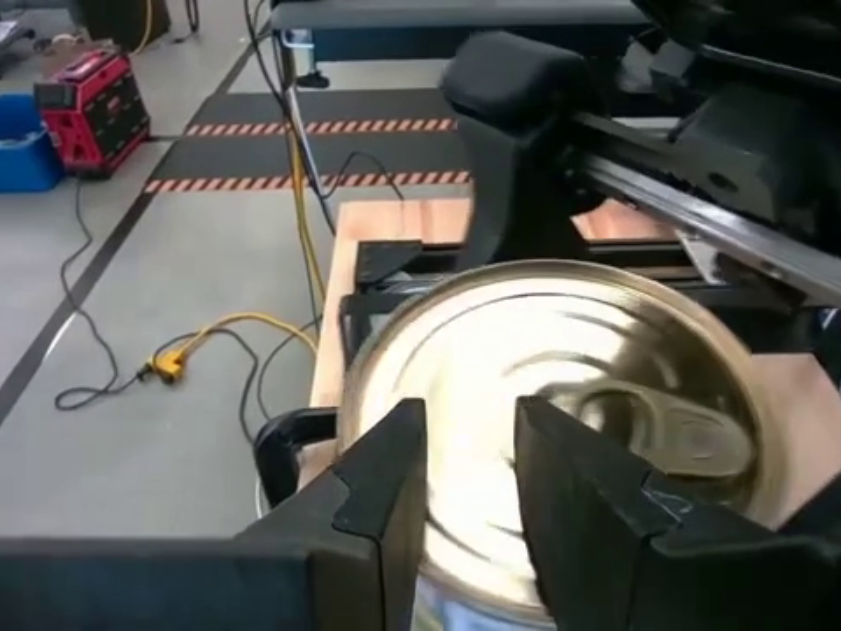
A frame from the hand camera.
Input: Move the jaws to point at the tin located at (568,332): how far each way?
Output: Right 2.5 cm; up 0.7 cm.
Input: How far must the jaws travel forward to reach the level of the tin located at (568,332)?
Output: 2.8 cm.
